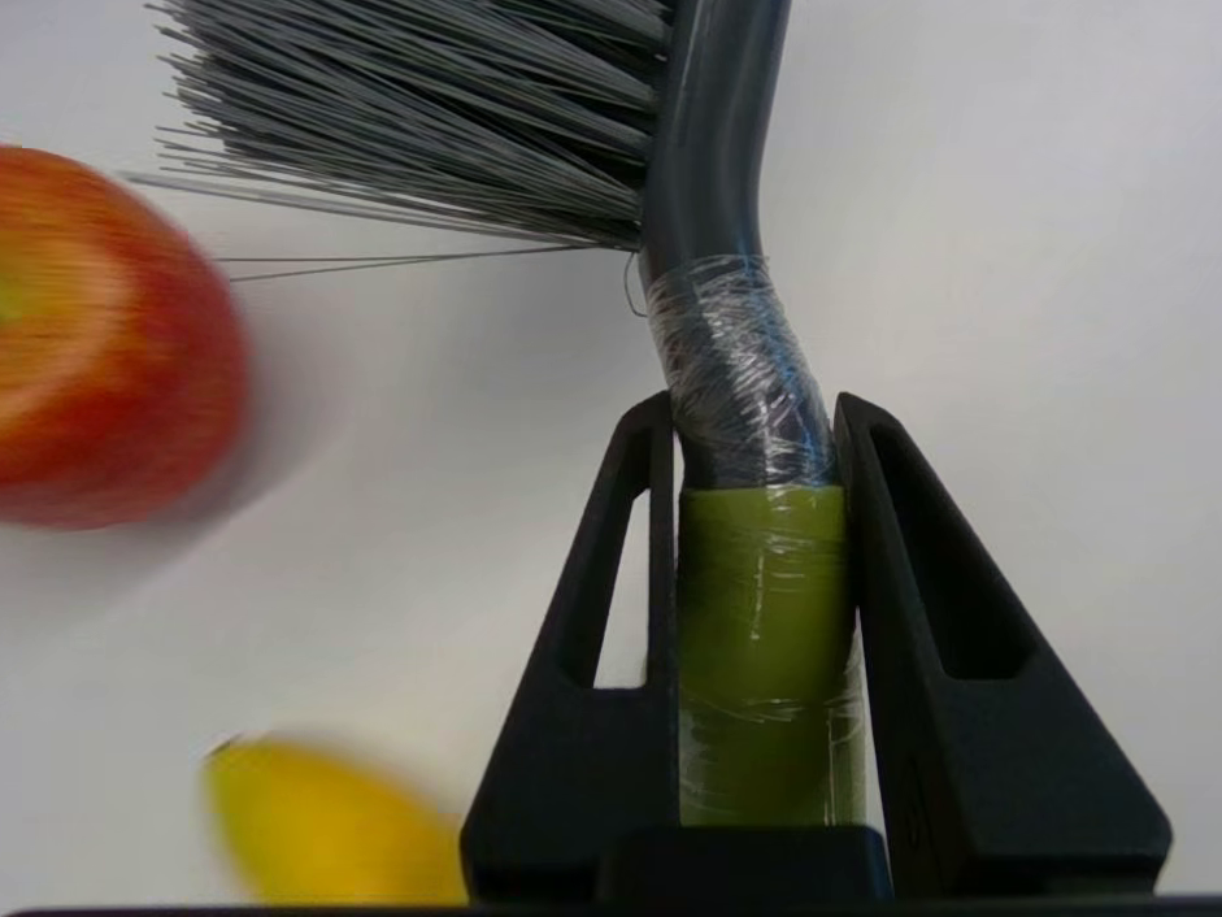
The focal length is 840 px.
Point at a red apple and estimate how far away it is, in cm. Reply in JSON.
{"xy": [25, 333], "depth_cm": 16.0}
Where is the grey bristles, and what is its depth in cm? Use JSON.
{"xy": [442, 113], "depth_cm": 12.5}
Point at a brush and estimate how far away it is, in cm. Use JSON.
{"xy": [766, 644], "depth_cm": 10.4}
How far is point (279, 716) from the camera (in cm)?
21.0
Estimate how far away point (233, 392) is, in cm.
20.0
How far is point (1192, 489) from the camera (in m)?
0.23
